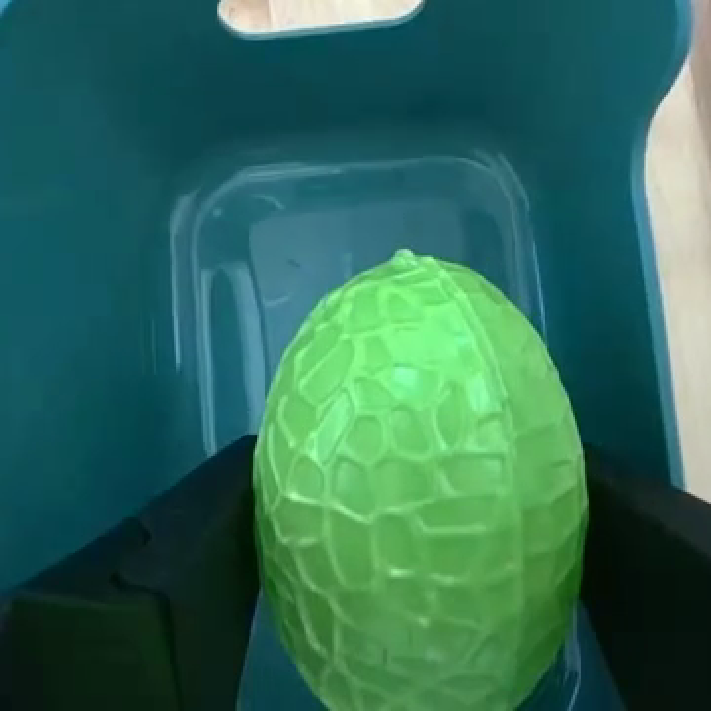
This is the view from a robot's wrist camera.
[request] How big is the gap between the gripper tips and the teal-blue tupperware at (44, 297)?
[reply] Around 0.067 meters to the teal-blue tupperware at (44, 297).
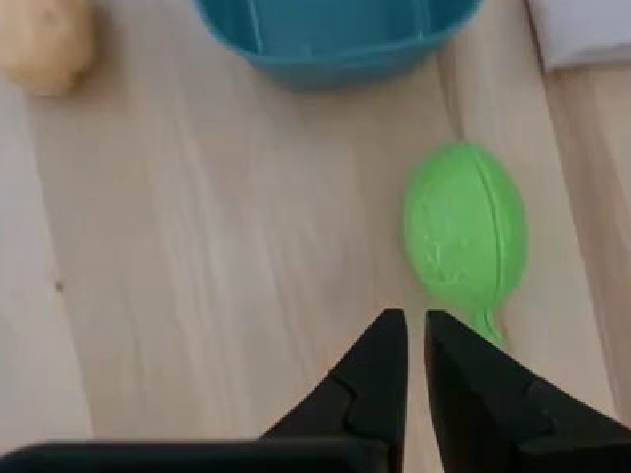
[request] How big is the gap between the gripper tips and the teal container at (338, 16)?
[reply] Around 0.179 meters to the teal container at (338, 16).
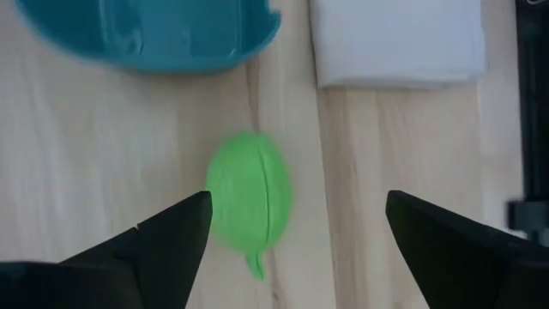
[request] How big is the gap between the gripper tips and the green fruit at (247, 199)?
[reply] Around 0.041 meters to the green fruit at (247, 199).
